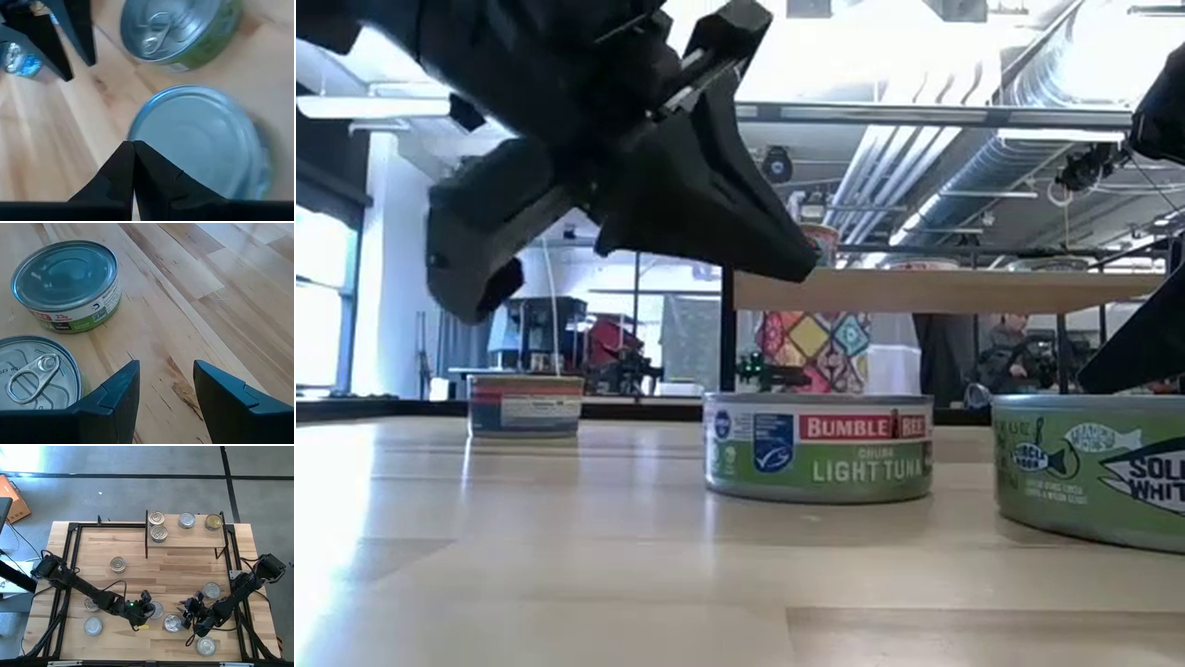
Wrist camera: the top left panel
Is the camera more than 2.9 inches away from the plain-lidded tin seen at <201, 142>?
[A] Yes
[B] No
[A] Yes

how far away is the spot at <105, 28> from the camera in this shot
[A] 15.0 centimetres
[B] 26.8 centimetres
[B] 26.8 centimetres

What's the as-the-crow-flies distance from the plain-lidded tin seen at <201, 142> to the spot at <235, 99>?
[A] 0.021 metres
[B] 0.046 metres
[B] 0.046 metres

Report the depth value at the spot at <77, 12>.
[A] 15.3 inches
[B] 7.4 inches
[B] 7.4 inches

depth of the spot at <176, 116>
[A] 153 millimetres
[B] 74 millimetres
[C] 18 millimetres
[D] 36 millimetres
[A] 153 millimetres

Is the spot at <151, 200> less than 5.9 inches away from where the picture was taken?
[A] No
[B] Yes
[B] Yes

